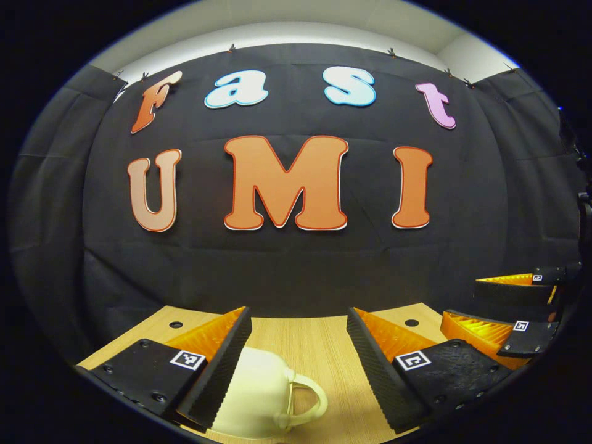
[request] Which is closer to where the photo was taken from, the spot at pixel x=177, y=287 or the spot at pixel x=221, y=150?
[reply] the spot at pixel x=221, y=150
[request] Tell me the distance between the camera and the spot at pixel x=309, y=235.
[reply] 574mm
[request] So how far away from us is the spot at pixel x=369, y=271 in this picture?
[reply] 595mm
